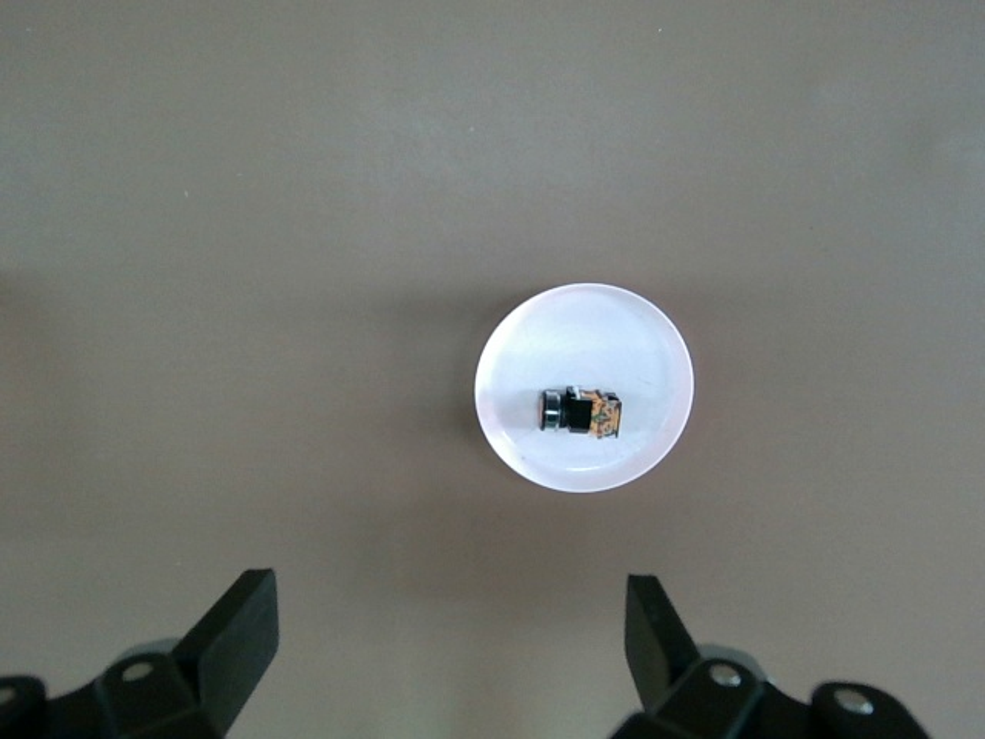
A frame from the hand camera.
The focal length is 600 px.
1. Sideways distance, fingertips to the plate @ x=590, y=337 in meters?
0.095 right
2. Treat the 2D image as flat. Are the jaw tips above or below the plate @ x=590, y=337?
below
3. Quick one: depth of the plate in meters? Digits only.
0.512
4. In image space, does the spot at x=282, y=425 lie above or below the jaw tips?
above
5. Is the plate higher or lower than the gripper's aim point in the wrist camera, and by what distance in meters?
0.048 up
